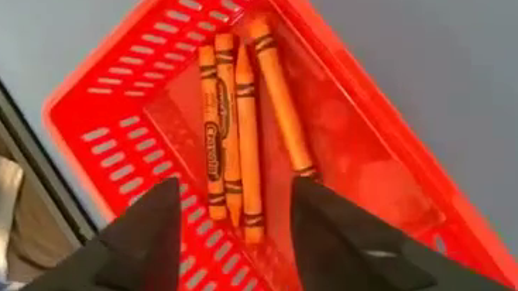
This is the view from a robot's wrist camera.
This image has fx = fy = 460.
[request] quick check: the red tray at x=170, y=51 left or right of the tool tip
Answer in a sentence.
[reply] From the hand's current position, the red tray at x=170, y=51 is to the left.
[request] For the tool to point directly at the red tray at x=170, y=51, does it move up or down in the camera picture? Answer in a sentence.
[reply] Judging by the wrist camera, the tool tip reaches alignment with the red tray at x=170, y=51 by moving up.
